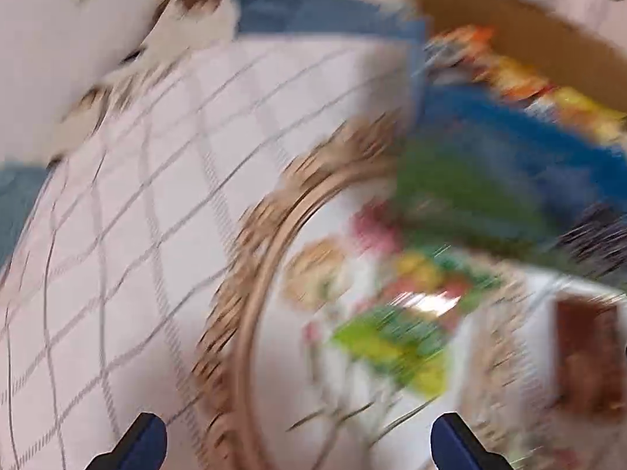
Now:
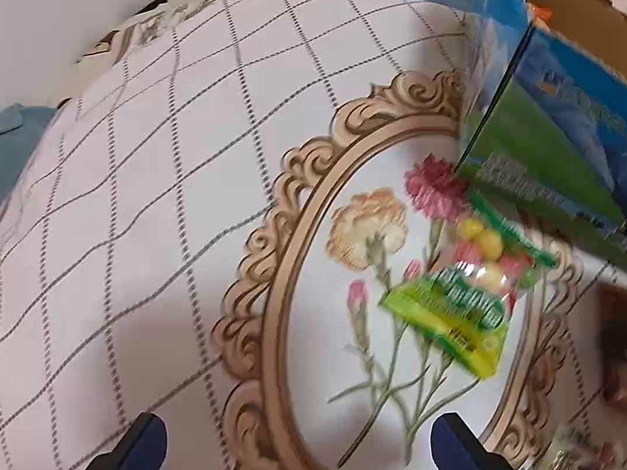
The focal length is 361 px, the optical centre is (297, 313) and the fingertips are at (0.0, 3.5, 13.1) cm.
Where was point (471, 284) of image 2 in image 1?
[406, 317]
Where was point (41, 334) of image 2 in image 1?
[48, 382]
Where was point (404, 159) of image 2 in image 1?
[349, 205]
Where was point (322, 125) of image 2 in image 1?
[275, 182]
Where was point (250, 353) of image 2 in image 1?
[223, 390]
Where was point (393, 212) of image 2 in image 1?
[340, 256]
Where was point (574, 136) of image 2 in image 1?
[489, 166]
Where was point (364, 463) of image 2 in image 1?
out of view
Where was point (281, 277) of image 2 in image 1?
[245, 323]
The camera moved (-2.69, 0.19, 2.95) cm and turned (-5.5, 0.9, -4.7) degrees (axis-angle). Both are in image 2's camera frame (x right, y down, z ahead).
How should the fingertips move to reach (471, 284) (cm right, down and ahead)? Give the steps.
Same point in image 1: (406, 317)
Lens distortion: too large to triangulate
Depth: about 17.3 cm
Right of the camera: about 9.1 cm
Down from the camera: about -1.5 cm
Offset = (right, down, depth) - fingertips = (9.1, -1.5, 17.3) - (0.0, 3.5, 13.1) = (9.1, -5.0, 4.2) cm
Would closing now pinch that exact spot? no
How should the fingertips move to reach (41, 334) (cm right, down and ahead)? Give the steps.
Same point in image 1: (48, 382)
Lens distortion: too large to triangulate
Depth: about 20.3 cm
Right of the camera: about -17.7 cm
Down from the camera: about 1.5 cm
Offset = (right, down, depth) - fingertips = (-17.7, 1.5, 20.3) - (0.0, 3.5, 13.1) = (-17.7, -2.0, 7.2) cm
Would closing now pinch that exact spot? no
